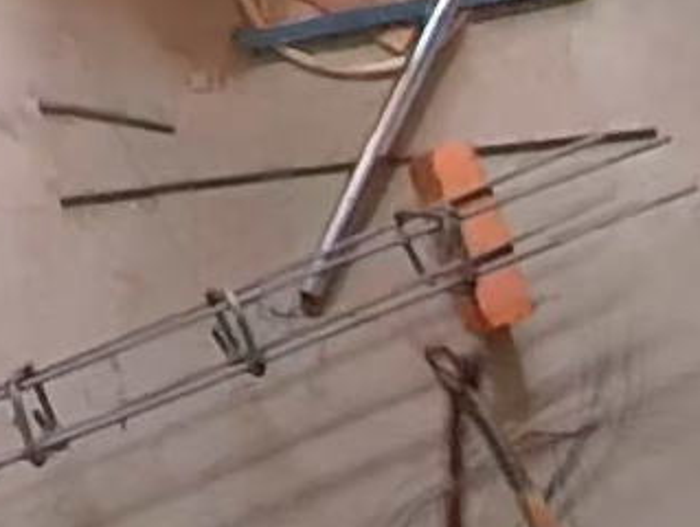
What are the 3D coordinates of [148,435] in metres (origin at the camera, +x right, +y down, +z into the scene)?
(-0.203, 0.173, 1.278)

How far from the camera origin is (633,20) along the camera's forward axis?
141.5 centimetres

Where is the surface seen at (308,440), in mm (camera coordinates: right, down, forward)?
(-42, 175, 1274)

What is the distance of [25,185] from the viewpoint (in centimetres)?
127.6

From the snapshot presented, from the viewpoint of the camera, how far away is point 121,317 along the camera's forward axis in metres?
1.28

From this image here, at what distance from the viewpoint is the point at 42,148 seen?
128.9 centimetres

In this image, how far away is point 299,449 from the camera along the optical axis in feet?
4.19

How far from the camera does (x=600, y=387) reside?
1.33m

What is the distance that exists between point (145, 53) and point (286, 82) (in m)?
0.15

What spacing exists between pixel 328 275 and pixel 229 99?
0.690 feet

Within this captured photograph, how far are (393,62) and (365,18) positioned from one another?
2.23 inches

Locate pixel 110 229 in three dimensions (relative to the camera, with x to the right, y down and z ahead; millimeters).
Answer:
(-241, -34, 1291)

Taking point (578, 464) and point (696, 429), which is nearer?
point (578, 464)

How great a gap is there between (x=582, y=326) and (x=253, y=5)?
1.539ft

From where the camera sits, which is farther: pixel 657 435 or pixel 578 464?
pixel 657 435

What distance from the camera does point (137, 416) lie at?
1278 millimetres

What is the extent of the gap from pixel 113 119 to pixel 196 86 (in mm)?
92

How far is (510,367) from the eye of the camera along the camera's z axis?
1.29 meters

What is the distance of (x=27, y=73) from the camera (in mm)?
1293

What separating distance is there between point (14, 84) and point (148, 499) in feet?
1.44

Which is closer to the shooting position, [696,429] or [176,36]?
[176,36]
